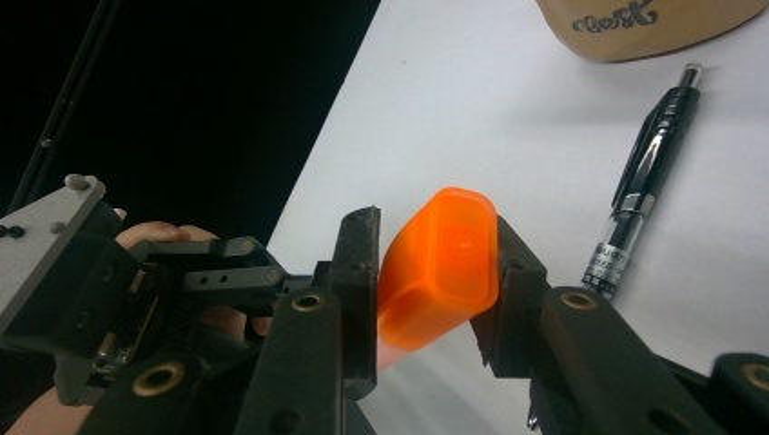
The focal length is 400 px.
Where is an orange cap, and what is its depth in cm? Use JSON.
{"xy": [439, 290], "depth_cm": 7.4}
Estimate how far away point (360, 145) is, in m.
0.40
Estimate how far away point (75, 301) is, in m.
0.15
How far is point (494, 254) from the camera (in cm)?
8.0
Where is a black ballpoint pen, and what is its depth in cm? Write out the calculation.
Location: (662, 131)
Endpoints: (624, 168), (660, 184)
Span in the image = √((660 − 624)² + (184 − 168)²) = 39 px
Real span ≈ 1.4 cm
Distance = focal length × real span ÷ span in the image = 400 × 1.4 ÷ 39 = 14.4 cm
